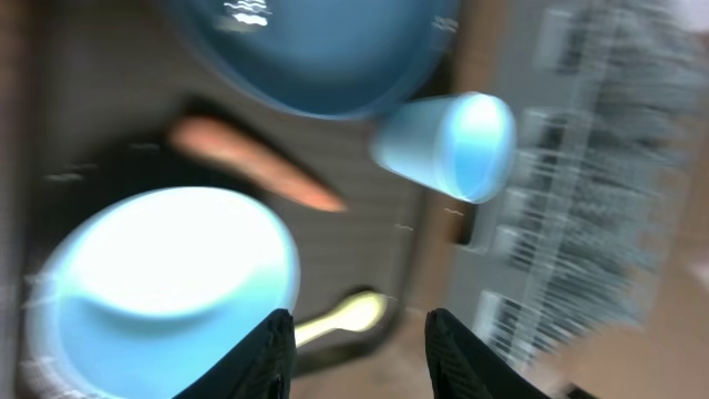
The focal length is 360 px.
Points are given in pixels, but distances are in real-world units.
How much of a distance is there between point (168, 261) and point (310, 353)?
0.154 metres

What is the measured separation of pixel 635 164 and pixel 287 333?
0.739 metres

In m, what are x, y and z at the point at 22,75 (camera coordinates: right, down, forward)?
(-0.155, -0.058, 0.165)

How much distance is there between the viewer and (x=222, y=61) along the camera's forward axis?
0.179 m

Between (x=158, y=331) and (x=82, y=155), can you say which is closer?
(x=82, y=155)

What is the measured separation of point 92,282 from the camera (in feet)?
0.620

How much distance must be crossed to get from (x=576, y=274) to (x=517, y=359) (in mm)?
287

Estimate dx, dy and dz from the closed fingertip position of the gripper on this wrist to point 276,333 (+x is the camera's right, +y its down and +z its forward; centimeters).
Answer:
(-1.8, -0.3, -1.2)

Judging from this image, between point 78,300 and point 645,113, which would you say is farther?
point 645,113

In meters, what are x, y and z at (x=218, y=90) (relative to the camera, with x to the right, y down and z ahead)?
(-0.085, -0.067, 0.219)

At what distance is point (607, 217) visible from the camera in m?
0.604

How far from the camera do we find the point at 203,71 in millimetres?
211

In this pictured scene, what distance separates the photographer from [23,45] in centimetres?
16.3

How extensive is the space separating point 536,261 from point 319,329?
0.708 ft

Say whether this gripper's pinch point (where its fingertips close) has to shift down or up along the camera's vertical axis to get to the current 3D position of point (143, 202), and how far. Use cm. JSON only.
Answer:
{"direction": "up", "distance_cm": 3.3}

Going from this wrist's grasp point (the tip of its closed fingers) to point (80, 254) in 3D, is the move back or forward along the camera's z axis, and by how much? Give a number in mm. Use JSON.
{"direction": "forward", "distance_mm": 84}

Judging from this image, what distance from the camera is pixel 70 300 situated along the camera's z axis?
0.575 ft

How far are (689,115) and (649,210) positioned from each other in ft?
0.577

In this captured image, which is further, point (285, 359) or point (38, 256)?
point (38, 256)

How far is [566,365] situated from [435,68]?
2.537ft

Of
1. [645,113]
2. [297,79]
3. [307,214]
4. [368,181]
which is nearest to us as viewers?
[297,79]

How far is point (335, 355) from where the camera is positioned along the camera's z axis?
329mm

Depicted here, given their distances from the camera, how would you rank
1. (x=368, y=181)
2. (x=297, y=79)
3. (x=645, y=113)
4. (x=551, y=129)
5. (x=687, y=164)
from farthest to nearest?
(x=687, y=164) → (x=645, y=113) → (x=551, y=129) → (x=368, y=181) → (x=297, y=79)

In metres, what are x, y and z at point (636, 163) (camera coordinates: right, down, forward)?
(0.490, -0.065, 0.626)

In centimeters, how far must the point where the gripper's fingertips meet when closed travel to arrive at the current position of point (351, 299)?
23.4

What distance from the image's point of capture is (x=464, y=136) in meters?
0.298

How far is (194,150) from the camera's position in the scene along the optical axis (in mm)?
203
